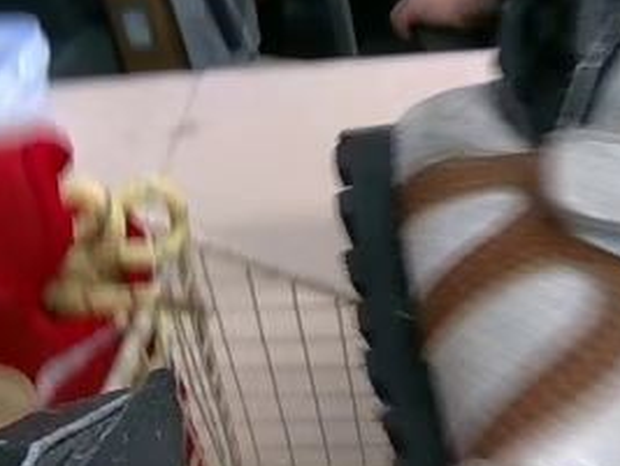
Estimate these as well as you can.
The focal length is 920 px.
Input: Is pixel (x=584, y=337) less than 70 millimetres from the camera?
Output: no
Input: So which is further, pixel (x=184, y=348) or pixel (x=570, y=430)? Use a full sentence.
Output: Given pixel (x=184, y=348) and pixel (x=570, y=430), the farther one from the lens is pixel (x=184, y=348).
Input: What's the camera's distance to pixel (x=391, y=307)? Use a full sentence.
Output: In this image, the depth of pixel (x=391, y=307) is roughly 152 millimetres.
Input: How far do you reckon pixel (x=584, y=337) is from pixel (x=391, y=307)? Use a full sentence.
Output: The distance separating pixel (x=584, y=337) and pixel (x=391, y=307) is roughly 36 millimetres.
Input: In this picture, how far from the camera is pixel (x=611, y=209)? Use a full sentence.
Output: The distance from the camera to pixel (x=611, y=209) is 137 millimetres.
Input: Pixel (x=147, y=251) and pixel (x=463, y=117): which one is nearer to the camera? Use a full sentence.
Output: Measured from the camera, the closer of pixel (x=147, y=251) and pixel (x=463, y=117) is pixel (x=463, y=117).
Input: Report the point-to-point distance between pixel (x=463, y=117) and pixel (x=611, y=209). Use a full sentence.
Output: Measured point to point, pixel (x=463, y=117) and pixel (x=611, y=209) are 40 millimetres apart.
